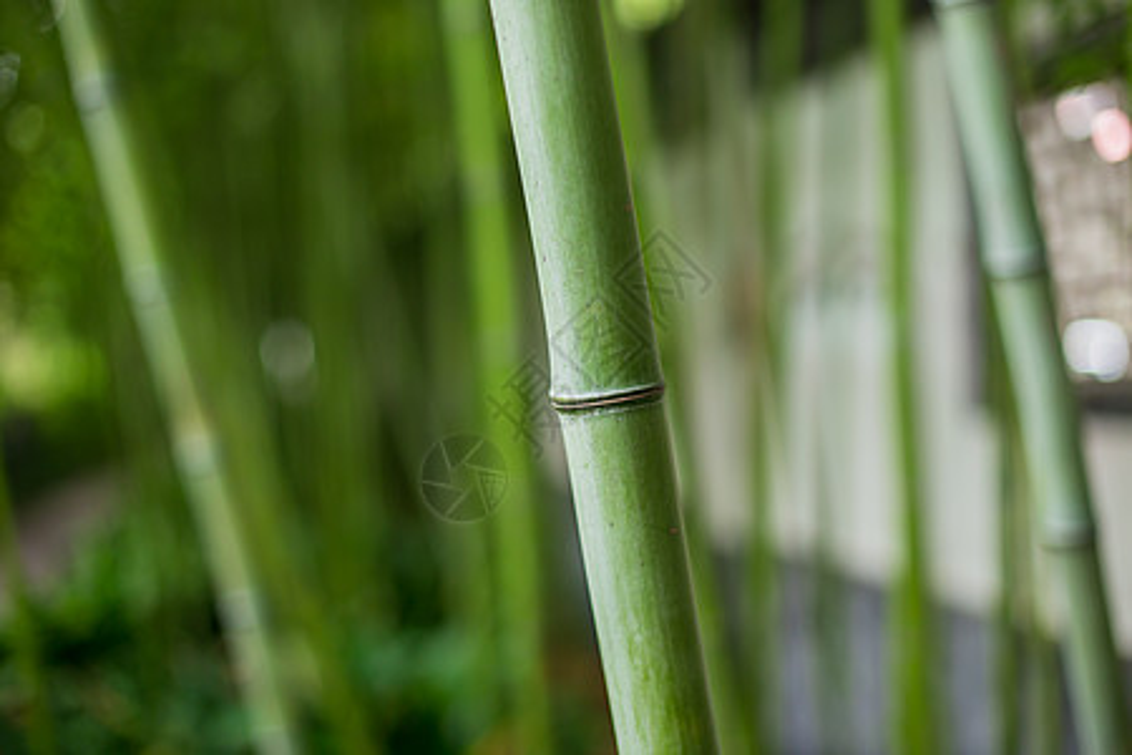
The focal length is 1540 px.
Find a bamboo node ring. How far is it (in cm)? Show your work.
Pixel: (610, 398)
Edge pixels: (554, 406), (662, 391)
Apparent span = sqrt((662 - 554)^2 + (406 - 391)^2) = 109 px
Physical span ≈ 4.2 cm
Depth = focal length * physical span / apparent span = 1540 * 4.2 / 109 = 59.3 cm
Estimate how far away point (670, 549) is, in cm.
60.5
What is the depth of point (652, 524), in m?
0.600
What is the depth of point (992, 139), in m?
0.742
